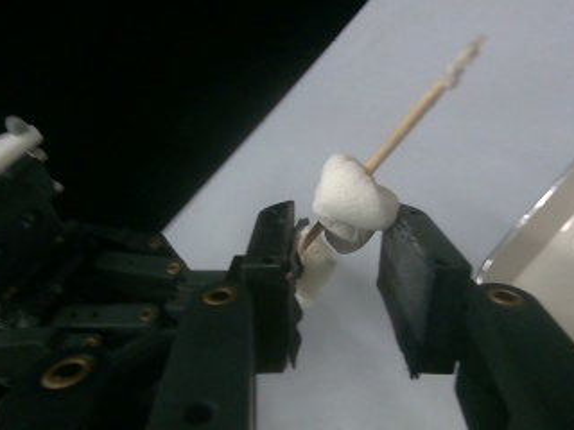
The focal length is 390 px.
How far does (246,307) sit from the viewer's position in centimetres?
6.8

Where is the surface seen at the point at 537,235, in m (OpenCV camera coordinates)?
(0.117, 0.010, 0.177)

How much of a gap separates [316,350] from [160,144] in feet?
2.56

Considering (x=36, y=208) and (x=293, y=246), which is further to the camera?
(x=36, y=208)

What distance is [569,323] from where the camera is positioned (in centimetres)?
15.8

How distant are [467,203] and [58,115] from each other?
35.34 inches

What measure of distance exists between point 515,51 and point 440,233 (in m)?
0.24

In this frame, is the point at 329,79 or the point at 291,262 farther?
the point at 329,79

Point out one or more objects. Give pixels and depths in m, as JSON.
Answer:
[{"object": "white marshmallow", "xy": [356, 203], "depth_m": 0.088}]

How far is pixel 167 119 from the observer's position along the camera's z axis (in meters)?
0.88

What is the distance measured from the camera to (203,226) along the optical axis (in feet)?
1.34

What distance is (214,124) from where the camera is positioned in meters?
0.90

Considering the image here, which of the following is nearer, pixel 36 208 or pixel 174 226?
pixel 36 208

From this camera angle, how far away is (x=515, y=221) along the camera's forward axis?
0.647 ft

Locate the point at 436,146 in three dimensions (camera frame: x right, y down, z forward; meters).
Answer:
(0.101, -0.047, 0.260)

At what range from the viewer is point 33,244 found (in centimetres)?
16.1

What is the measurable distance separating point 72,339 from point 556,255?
207 millimetres

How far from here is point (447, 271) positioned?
7.1 centimetres
